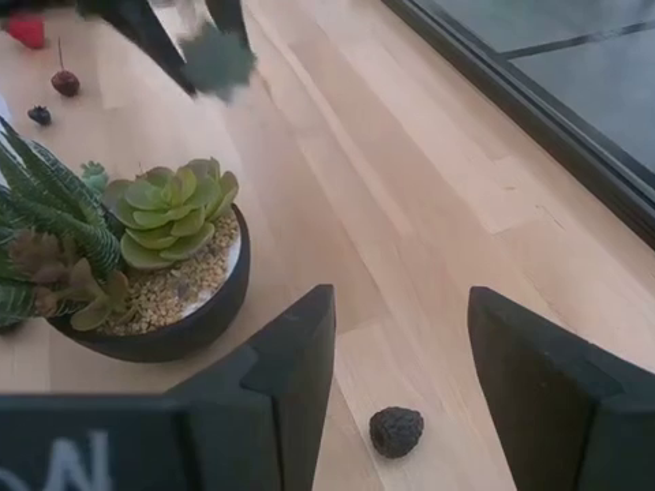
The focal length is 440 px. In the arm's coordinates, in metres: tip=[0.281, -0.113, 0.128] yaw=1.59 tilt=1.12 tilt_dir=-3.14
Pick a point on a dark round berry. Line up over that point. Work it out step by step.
Dark round berry: at (397, 430)
Spot straight below the gripper: (368, 483)
Error right in the picture ≈ 0.013 m
Error up in the picture ≈ 0.020 m
Picture right, in the arm's axes = (cos(yaw), sin(yaw)) = (cos(1.59), sin(1.59)) = (-0.019, 1.000)
Picture up, in the arm's axes = (-sin(yaw), cos(yaw)) = (-1.000, -0.019)
Move = error right × picture right + error up × picture up = 0.013 × (-0.019, 1.000) + 0.020 × (-1.000, -0.019) = (-0.020, 0.013) m
Target = tip + move = (0.281, -0.113) + (-0.020, 0.013) = (0.261, -0.100) m
Length of the move = √((-0.020)² + 0.013²) = 0.024 m
Lined up already (within 0.02 m)? 0.024 ≥ 0.02, so no
